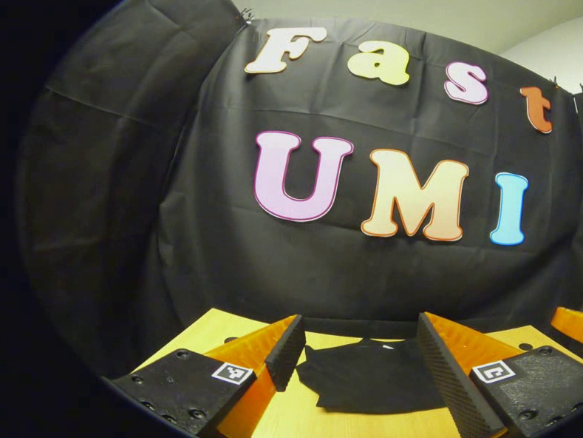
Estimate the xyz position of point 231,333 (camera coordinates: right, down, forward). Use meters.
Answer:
(-0.192, 0.355, 0.574)

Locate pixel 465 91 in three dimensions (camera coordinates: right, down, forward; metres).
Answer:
(0.610, -0.552, 0.565)

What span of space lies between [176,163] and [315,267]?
2.159ft

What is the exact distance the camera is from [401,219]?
657 mm

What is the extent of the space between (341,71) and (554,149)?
0.994 m

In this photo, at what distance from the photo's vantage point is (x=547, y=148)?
0.479 m

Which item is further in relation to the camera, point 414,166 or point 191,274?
point 191,274

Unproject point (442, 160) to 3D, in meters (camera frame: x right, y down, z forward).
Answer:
(0.475, -0.217, 0.615)

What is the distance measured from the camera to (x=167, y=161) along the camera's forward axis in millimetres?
766

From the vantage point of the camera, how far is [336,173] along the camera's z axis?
2.249 ft

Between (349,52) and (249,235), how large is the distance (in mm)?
835

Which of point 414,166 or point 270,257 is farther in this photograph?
point 270,257

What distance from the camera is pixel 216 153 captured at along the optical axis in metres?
0.773

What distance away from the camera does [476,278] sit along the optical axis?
61.2 centimetres

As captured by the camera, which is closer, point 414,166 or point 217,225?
point 414,166

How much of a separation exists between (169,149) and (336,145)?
2.004 feet

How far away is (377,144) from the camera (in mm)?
659

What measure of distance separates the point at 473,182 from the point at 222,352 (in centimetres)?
83.0

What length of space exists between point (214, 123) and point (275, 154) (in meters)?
0.295

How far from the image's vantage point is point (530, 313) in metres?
0.541

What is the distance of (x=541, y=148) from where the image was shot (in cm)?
49.0
